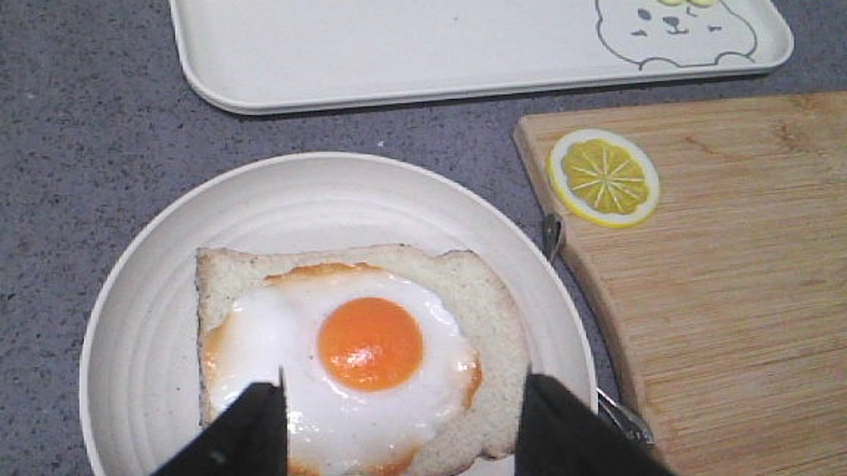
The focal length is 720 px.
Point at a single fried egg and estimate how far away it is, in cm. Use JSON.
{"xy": [348, 361], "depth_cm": 27.7}
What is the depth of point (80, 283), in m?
0.300
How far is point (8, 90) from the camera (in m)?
0.341
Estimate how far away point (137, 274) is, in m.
0.287
